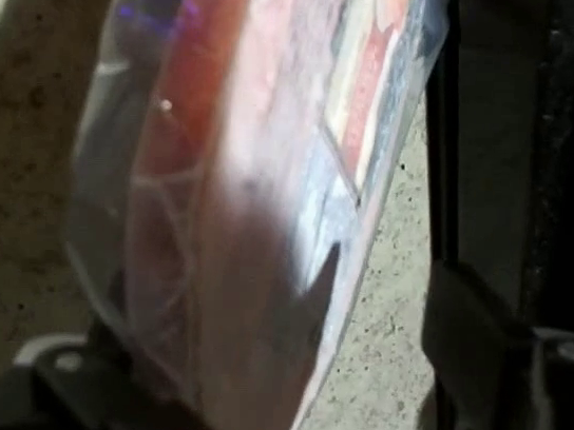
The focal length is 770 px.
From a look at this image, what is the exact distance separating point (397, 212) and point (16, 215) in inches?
7.67

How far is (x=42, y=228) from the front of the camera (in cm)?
23.3

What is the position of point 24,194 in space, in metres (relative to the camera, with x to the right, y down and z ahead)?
(-0.078, -0.006, 0.223)

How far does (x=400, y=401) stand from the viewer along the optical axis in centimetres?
45.4

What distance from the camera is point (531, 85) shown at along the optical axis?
30.6cm

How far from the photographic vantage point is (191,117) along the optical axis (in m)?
0.14

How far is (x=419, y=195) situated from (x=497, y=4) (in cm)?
10.4

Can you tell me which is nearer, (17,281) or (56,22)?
(56,22)

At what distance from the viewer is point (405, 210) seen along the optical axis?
0.37 m

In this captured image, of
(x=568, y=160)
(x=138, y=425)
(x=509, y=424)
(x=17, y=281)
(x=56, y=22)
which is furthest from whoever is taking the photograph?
(x=568, y=160)

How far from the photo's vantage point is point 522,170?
0.34m

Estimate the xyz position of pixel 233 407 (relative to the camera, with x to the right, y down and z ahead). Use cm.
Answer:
(-1.1, 4.0, 16.0)

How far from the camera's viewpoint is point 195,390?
0.14 metres

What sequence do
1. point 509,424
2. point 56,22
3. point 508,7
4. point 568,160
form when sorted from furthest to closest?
point 568,160 → point 508,7 → point 56,22 → point 509,424

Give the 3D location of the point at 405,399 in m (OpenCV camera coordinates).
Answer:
(0.065, 0.105, 0.458)

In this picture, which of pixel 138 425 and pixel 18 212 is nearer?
pixel 138 425

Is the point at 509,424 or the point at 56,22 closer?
the point at 509,424

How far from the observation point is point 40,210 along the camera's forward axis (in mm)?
230

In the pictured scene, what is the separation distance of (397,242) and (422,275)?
0.04 meters

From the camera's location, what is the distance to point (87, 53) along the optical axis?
0.21 m

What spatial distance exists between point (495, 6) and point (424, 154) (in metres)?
0.08

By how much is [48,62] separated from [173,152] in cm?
9.0

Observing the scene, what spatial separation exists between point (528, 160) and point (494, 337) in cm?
20.4
